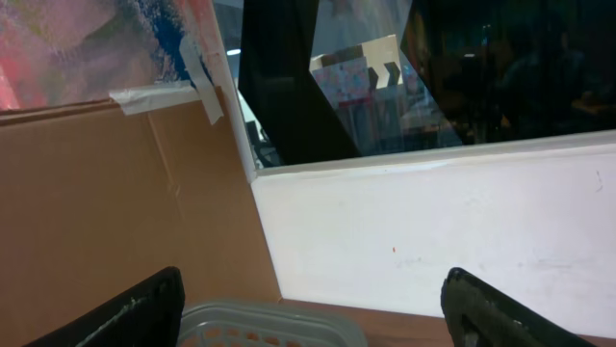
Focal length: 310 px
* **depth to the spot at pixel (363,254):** 757mm.
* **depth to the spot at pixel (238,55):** 794mm.
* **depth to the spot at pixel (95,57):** 516mm.
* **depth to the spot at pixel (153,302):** 79mm.
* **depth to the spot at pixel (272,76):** 770mm.
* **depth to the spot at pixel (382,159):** 693mm.
